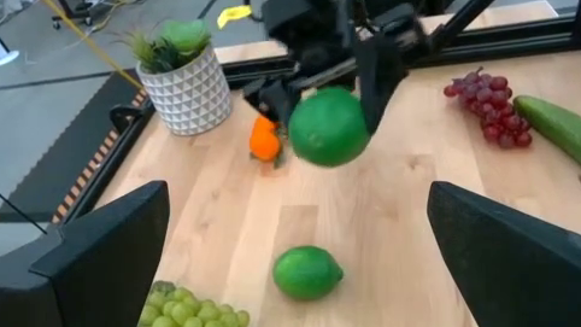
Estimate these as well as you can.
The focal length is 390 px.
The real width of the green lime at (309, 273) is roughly 0.060 meters.
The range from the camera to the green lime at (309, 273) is 0.381 meters.
